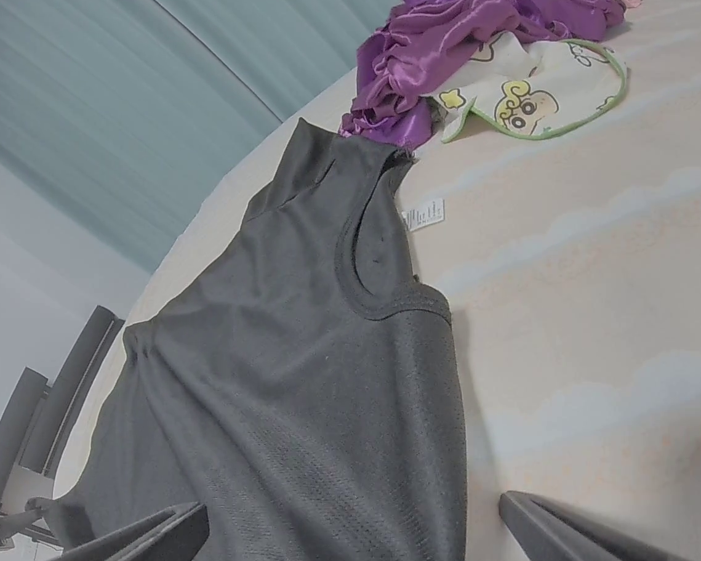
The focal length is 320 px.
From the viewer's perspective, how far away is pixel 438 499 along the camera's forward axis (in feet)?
0.25

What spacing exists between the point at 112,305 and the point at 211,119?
1502 millimetres

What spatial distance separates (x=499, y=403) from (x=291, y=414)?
95 millimetres

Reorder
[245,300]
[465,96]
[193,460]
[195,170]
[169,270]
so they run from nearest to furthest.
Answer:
[193,460]
[465,96]
[245,300]
[169,270]
[195,170]

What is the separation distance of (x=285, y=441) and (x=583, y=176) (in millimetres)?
192

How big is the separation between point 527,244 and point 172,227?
7.776 ft

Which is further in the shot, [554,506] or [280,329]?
[280,329]

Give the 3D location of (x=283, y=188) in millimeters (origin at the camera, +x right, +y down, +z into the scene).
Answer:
(-79, -111, 379)

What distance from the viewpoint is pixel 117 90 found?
1404 millimetres

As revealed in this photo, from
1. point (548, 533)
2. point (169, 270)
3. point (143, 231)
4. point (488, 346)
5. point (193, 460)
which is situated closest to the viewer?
point (548, 533)

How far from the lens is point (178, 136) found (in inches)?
63.76

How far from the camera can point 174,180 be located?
181.7cm

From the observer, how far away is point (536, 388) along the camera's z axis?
90mm

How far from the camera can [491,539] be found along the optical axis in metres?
0.07

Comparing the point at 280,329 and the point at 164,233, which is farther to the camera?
the point at 164,233

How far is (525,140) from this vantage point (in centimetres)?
18.5

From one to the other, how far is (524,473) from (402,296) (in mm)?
87

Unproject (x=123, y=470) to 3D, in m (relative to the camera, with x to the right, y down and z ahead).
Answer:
(-0.235, 0.182, 0.243)

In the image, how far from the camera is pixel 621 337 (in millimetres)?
83

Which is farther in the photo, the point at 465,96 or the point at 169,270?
the point at 169,270

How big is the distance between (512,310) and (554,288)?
1.8 cm

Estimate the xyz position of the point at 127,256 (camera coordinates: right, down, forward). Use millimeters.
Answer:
(-1734, -254, 2217)

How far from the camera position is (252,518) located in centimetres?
11.0
